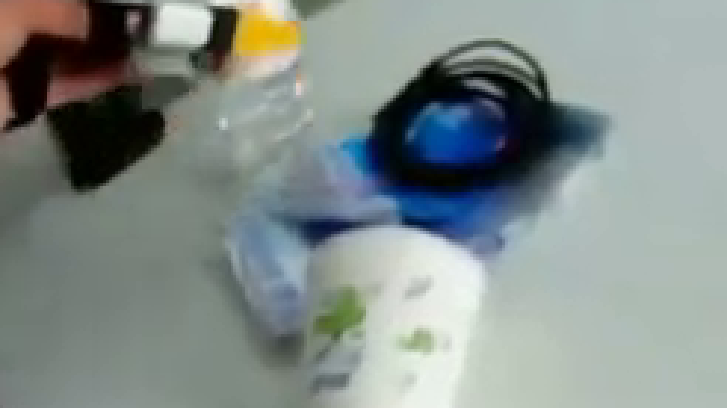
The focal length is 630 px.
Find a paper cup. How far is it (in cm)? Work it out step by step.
Location: (394, 297)
Opposite edges: (306, 348), (462, 359)
Span in the image = √((462 − 306)² + (359 − 348)²) = 156 px
Physical span ≈ 5.6 cm
Distance from the camera = focal length × physical span / span in the image = 630 × 5.6 / 156 = 22.6 cm
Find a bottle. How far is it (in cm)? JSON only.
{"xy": [249, 110], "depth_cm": 37.9}
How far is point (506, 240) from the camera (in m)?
0.314
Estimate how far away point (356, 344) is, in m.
0.214
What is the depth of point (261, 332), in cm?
31.1
